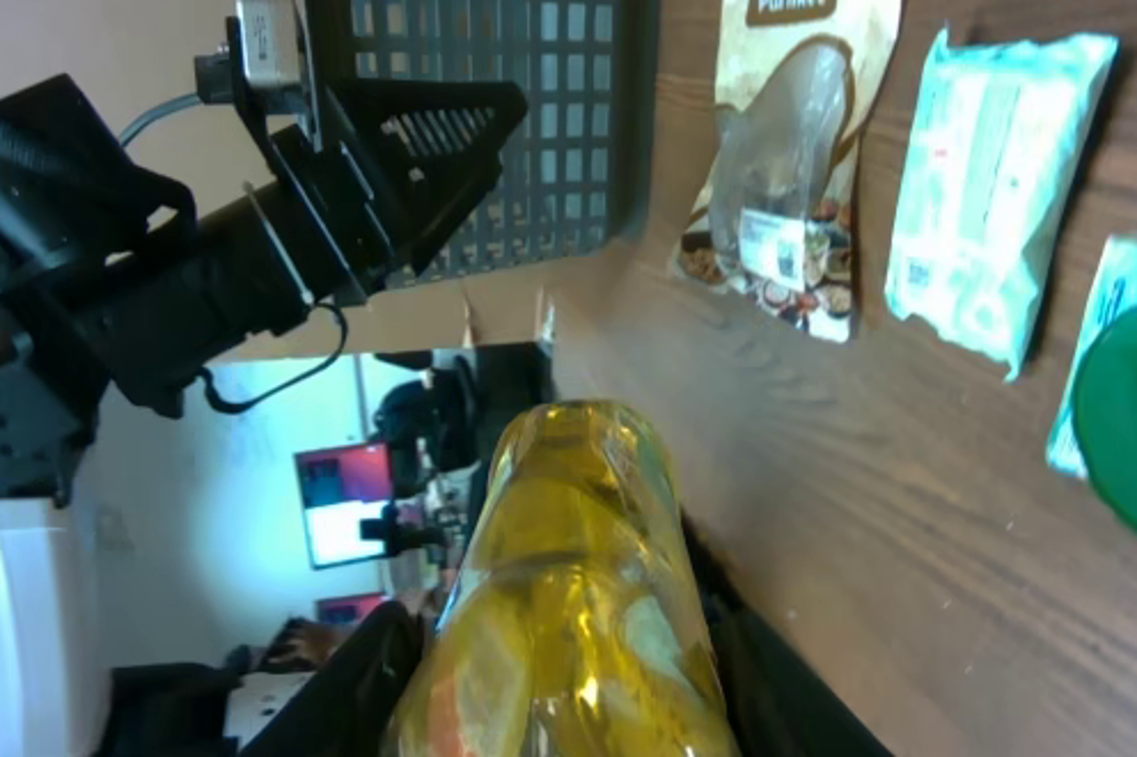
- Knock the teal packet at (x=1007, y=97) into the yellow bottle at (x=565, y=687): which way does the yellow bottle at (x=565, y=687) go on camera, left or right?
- left
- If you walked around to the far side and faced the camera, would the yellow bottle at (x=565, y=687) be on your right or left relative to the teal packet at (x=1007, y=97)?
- right
